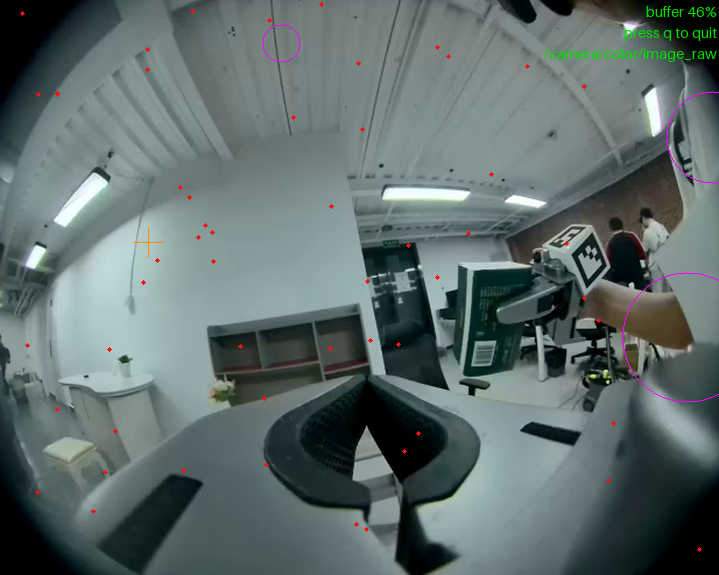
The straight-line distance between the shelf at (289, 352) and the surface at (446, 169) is 2.82 metres.
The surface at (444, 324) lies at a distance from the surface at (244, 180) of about 4.39 metres.
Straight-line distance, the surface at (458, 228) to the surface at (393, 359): 3.99 metres.
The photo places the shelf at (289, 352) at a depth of 0.99 metres.
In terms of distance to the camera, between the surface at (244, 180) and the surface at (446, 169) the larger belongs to the surface at (446, 169).
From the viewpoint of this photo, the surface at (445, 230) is 3.93 metres away.
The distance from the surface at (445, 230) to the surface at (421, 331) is 3.45 metres.
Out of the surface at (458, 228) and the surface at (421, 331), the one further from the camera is the surface at (458, 228).
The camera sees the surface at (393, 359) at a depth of 1.37 metres.
